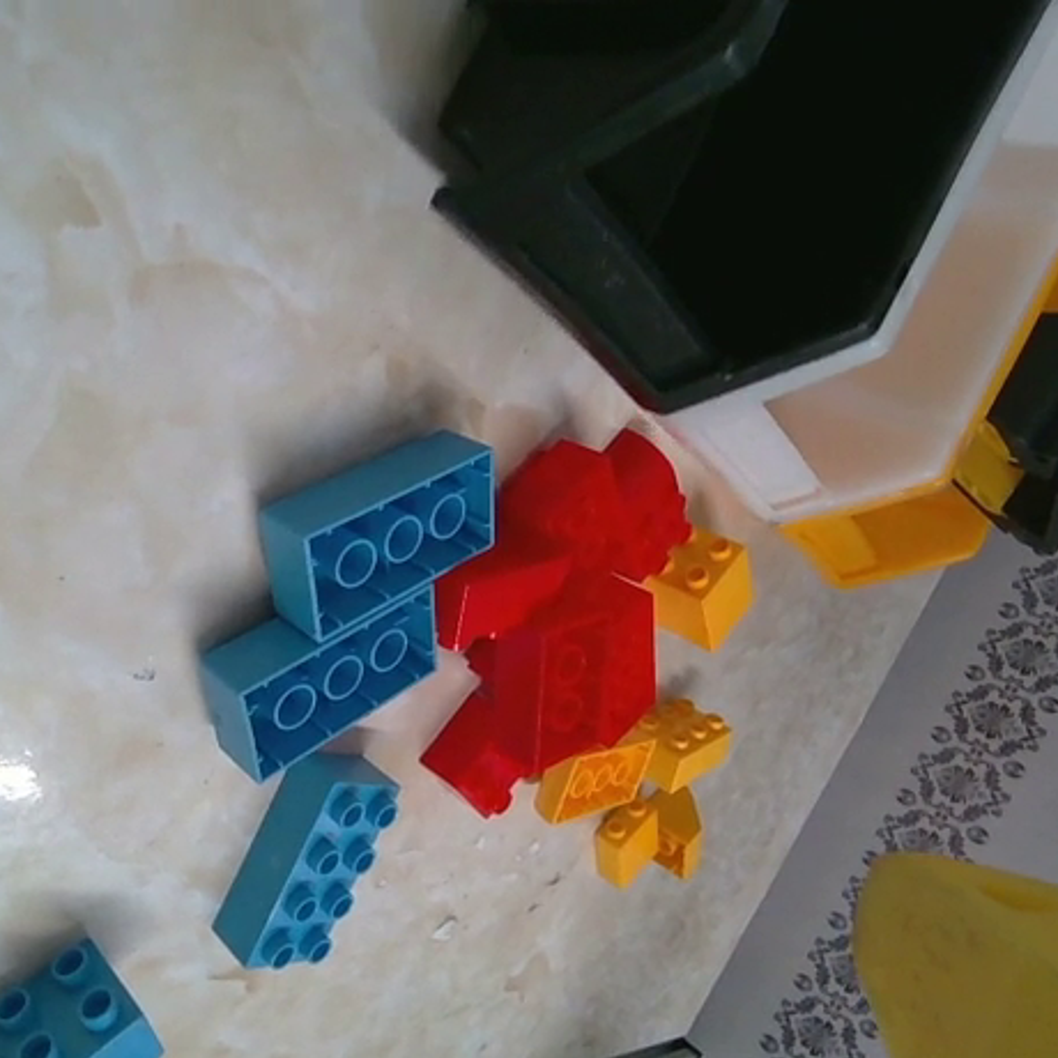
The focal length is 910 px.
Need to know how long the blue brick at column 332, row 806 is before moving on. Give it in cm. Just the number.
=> 6.9
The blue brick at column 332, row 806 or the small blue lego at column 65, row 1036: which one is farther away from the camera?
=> blue brick
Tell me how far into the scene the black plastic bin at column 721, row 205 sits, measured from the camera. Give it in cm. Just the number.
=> 27.5
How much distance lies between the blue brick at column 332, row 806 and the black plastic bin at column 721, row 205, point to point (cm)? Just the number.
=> 21.5
